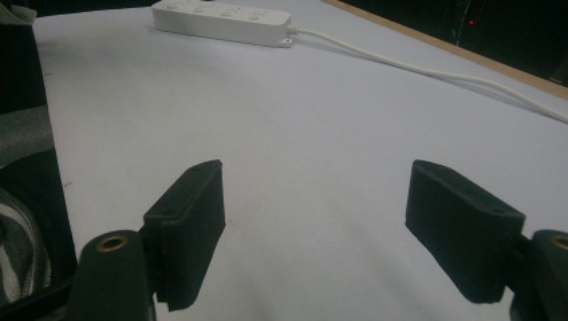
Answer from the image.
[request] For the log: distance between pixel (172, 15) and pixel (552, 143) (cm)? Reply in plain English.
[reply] Looks like 48.0 cm.
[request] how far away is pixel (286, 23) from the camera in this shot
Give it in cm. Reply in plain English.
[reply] Estimated at 40.9 cm.
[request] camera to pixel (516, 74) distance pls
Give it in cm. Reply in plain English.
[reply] Somewhere near 38.7 cm.
